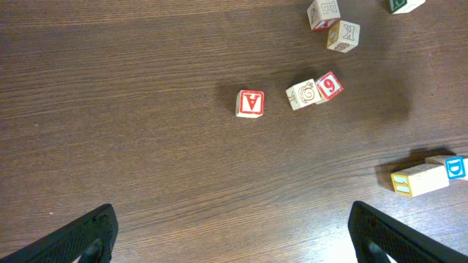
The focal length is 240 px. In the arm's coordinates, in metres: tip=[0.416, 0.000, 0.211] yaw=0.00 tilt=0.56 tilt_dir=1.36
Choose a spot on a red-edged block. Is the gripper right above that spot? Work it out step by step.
Red-edged block: at (251, 98)
Spot straight below the gripper: (211, 172)
Gap right in the image ≈ 0.046 m
Gap up in the image ≈ 0.093 m
Image right, in the arm's axes = (cos(yaw), sin(yaw)) = (cos(0.00), sin(0.00)) = (1.000, 0.000)
Image up, in the arm's axes = (-sin(yaw), cos(yaw)) = (0.000, 1.000)
Move = gap right × image right + gap up × image up = 0.046 × (1.000, 0.000) + 0.093 × (0.000, 1.000) = (0.046, 0.093) m
Target = tip + move = (0.416, 0.000) + (0.046, 0.093) = (0.462, 0.093) m
Distance to move = √(0.046² + 0.093²) = 0.104 m
Lined up (within 0.02 m)? 0.104 ≥ 0.02, so no
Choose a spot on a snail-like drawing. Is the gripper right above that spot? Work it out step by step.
Snail-like drawing: at (306, 91)
Spot straight below the gripper: (211, 172)
Gap right in the image ≈ 0.119 m
Gap up in the image ≈ 0.105 m
Image right, in the arm's axes = (cos(yaw), sin(yaw)) = (cos(0.00), sin(0.00)) = (1.000, 0.000)
Image up, in the arm's axes = (-sin(yaw), cos(yaw)) = (0.000, 1.000)
Move = gap right × image right + gap up × image up = 0.119 × (1.000, 0.000) + 0.105 × (0.000, 1.000) = (0.119, 0.105) m
Target = tip + move = (0.416, 0.000) + (0.119, 0.105) = (0.535, 0.105) m
Distance to move = √(0.119² + 0.105²) = 0.159 m
Lined up (within 0.02 m)? 0.159 ≥ 0.02, so no
